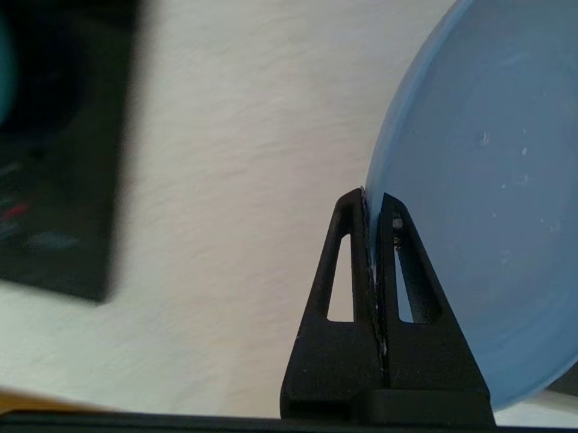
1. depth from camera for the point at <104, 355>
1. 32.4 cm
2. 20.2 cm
1
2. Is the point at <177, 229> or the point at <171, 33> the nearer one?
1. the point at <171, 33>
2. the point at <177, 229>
1
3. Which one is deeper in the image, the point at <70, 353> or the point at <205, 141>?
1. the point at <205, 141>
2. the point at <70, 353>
2
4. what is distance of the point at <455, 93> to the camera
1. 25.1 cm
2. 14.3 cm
2
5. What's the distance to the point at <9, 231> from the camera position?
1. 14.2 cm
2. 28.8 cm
2
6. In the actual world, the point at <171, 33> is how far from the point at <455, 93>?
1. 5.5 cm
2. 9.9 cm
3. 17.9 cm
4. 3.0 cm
3
